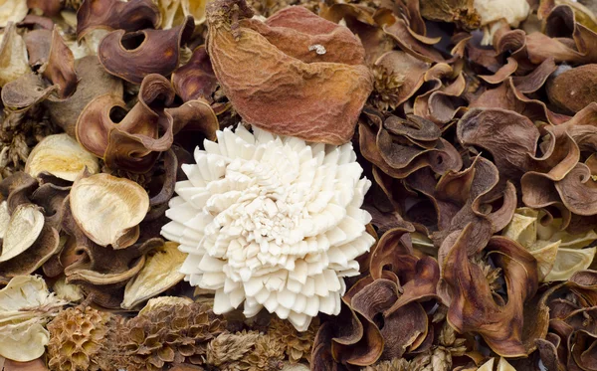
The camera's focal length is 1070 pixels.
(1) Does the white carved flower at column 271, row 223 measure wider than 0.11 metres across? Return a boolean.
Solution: false
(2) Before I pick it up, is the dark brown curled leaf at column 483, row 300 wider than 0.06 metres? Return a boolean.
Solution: false
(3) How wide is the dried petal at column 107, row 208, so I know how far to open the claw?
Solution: 0.023 metres
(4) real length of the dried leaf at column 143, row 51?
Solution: 0.030 metres
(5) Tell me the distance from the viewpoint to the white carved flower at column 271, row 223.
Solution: 0.308 metres
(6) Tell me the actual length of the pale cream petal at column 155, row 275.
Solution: 0.025 metres
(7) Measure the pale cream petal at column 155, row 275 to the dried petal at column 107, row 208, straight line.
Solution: 0.026 metres
